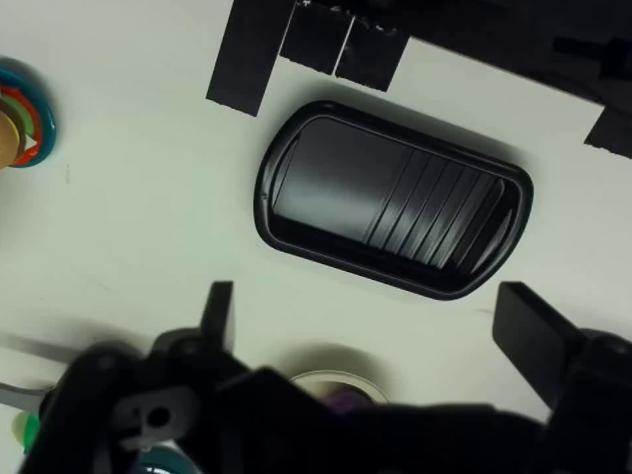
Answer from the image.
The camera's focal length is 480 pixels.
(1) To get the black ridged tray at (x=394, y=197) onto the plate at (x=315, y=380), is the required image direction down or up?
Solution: down
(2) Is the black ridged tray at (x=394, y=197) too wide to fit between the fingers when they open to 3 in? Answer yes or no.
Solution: yes
